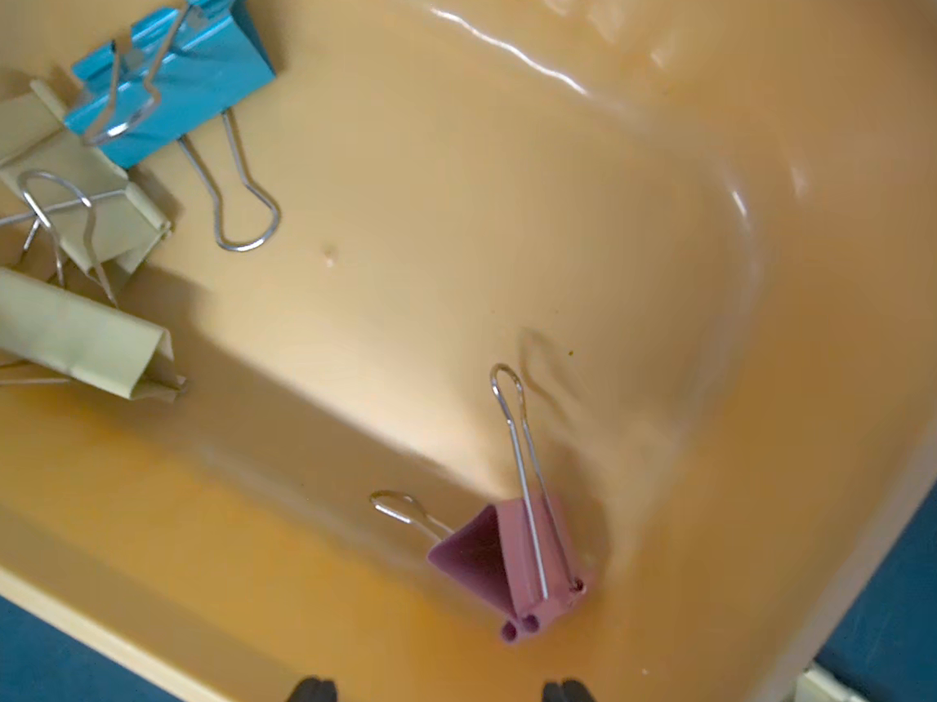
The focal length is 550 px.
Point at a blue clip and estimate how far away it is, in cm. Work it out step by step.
Location: (194, 47)
Edges: (74, 131), (252, 23)
Apparent size = sqrt((252 - 74)^2 + (131 - 23)^2) = 208 px
Actual size ≈ 5.7 cm
Depth = focal length * actual size / apparent size = 550 * 5.7 / 208 = 15.1 cm
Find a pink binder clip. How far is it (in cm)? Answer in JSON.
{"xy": [505, 557], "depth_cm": 14.2}
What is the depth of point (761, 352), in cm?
14.5
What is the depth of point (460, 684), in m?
0.14
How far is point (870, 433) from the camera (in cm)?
10.2
